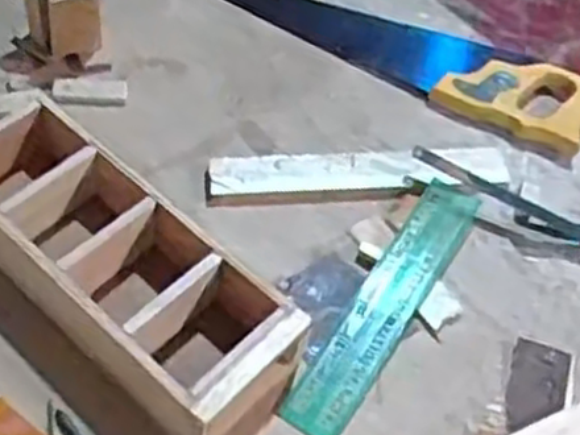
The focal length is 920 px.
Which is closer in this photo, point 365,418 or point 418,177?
point 365,418

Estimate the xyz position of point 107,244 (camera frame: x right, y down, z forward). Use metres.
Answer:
(-0.137, 0.020, 0.688)

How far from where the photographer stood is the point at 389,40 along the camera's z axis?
3.056ft

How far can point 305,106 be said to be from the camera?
854 mm

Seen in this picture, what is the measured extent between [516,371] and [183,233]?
0.273 metres

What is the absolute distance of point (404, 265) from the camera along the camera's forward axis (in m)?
0.748

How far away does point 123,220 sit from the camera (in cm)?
68.8

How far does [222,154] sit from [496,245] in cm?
24.2

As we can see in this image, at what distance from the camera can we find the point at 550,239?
31.19 inches

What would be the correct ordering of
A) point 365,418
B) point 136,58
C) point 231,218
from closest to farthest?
1. point 365,418
2. point 231,218
3. point 136,58

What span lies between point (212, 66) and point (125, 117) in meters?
0.109

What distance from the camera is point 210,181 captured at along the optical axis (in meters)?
0.779

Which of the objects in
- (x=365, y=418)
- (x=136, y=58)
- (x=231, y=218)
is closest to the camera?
(x=365, y=418)

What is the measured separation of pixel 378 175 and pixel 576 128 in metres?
0.195

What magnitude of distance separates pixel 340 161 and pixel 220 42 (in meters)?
0.190

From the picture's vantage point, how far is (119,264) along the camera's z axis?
694mm

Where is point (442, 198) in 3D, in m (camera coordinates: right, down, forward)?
(0.128, -0.017, 0.794)

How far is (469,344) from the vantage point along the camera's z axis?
0.729m

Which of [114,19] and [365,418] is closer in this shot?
[365,418]

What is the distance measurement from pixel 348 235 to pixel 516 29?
127.7 centimetres

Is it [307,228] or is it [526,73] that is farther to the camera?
[526,73]

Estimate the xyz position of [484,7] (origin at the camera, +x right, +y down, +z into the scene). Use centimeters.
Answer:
(39.6, -43.0, 190.8)

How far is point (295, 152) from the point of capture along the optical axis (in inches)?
32.13
